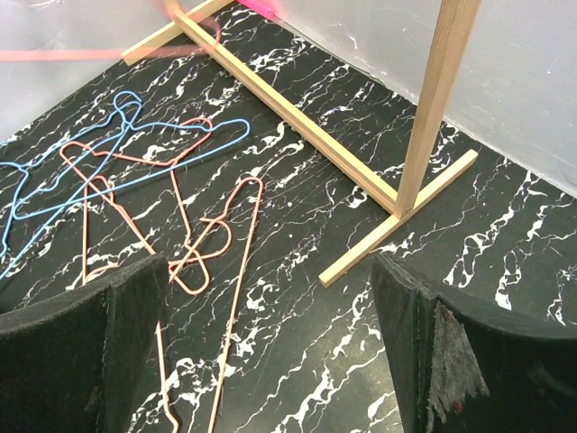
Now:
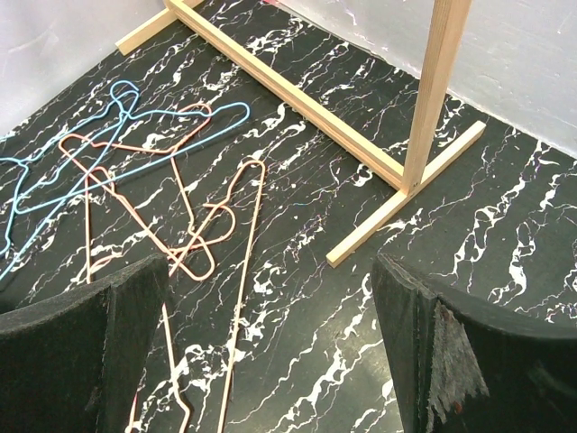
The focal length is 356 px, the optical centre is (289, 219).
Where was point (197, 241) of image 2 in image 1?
[193, 255]
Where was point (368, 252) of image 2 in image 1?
[359, 273]
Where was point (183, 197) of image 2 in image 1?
[181, 210]
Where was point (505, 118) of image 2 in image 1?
[497, 148]
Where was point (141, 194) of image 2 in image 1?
[140, 205]
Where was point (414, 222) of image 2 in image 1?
[405, 246]
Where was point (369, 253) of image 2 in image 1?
[360, 275]
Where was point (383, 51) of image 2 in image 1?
[382, 76]
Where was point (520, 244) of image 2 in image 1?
[507, 272]
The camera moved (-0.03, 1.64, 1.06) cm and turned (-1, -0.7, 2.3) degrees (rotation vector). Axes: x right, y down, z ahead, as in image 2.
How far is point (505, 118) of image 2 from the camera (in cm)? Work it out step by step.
Same point in image 1: (497, 148)
Lens distortion: small
Without the rotation = (497, 148) rotated by (1, 0.7, -2.3) degrees = (501, 132)
Disparity in y = 132 − 118 = 14 px
Pixels from centre = 132 − 219 = -87 px
Depth = (focal length × move down − pixels from centre × move ahead) ÷ disparity = (356 × 1.64 − (-87) × 1.06) ÷ 14 = (583.84 − (-92.22)) ÷ 14 = 676.06 ÷ 14 = 48.3 cm
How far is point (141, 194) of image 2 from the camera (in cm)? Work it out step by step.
Same point in image 1: (140, 205)
Lens distortion: small
Without the rotation = (140, 205) rotated by (1, 0.7, -2.3) degrees = (144, 205)
Disparity in y = 205 − 194 = 11 px
Pixels from centre = 205 − 219 = -14 px
Depth = (focal length × move down − pixels from centre × move ahead) ÷ disparity = (356 × 1.64 − (-14) × 1.06) ÷ 11 = (583.84 − (-14.84)) ÷ 11 = 598.68 ÷ 11 = 54.4 cm
